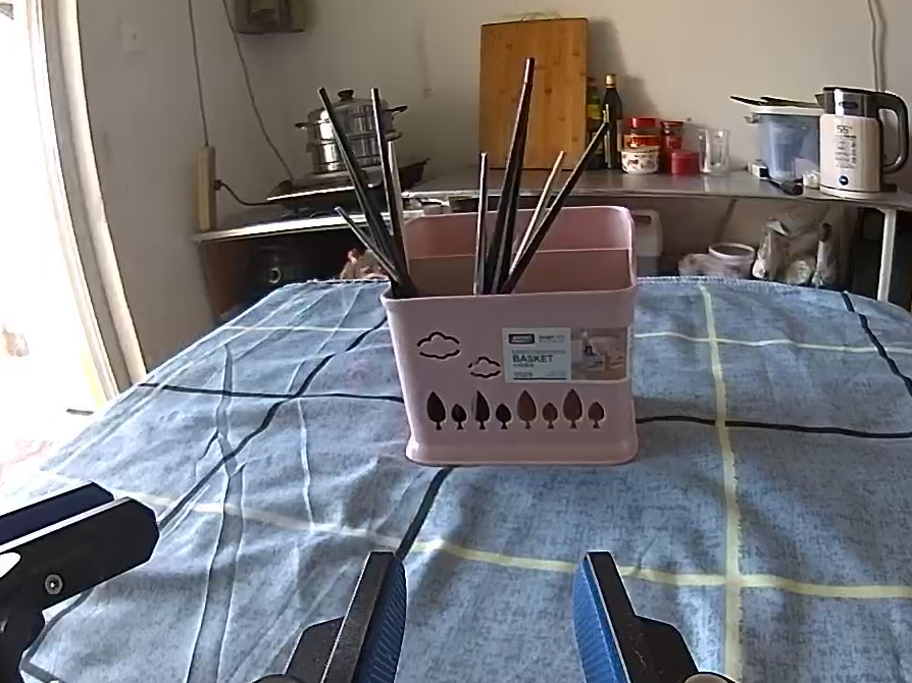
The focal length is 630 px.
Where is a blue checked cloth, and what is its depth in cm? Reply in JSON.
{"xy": [820, 505], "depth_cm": 30.8}
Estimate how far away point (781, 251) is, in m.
1.456
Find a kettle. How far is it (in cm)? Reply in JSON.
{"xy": [854, 169], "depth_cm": 106.5}
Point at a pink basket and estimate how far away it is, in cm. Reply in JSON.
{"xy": [525, 376], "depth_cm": 36.6}
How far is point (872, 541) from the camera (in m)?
0.277
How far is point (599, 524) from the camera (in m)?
0.327
